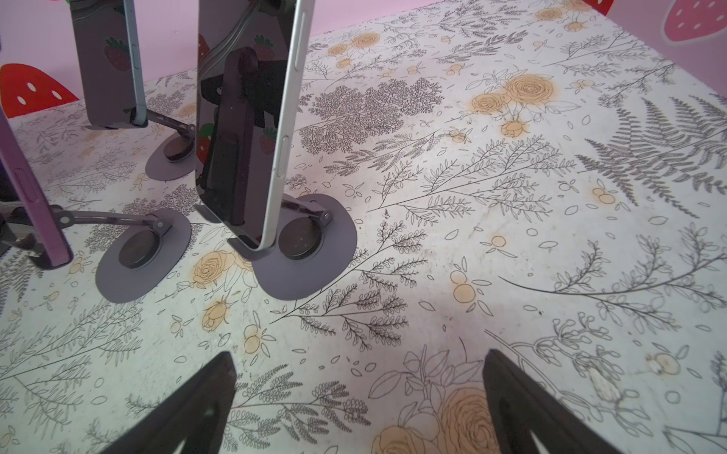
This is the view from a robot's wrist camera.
The z-distance from the camera to pixel x=312, y=269 is 18.5 centimetres.
Between pixel x=389, y=256 and pixel x=366, y=358, the one that lies farther from the camera is pixel x=389, y=256.
The estimated depth of pixel x=512, y=236 from the camera is 17.2 centimetres.
The segment joining pixel x=366, y=358 and pixel x=214, y=398 has a length of 8.8 centimetres.
From where the picture was taken, pixel x=214, y=398 is about 8.2 centimetres away.
Between pixel x=400, y=272 and pixel x=453, y=55, the one that lies farther from the camera is pixel x=453, y=55.
The 3D distance between pixel x=389, y=256 and pixel x=512, y=236 comes to 8.3 centimetres.
